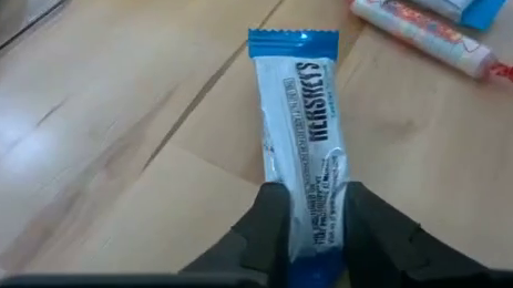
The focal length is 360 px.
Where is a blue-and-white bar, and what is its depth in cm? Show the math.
Location: (305, 139)
Edges: (264, 165), (346, 159)
Apparent span = √((346 − 264)² + (165 − 159)²) = 82 px
Actual span ≈ 2.4 cm
Depth = focal length × actual span ÷ apparent span = 360 × 2.4 ÷ 82 = 10.5 cm
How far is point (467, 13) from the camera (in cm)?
14.1
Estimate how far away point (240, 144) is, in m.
0.124
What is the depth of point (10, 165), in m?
0.128
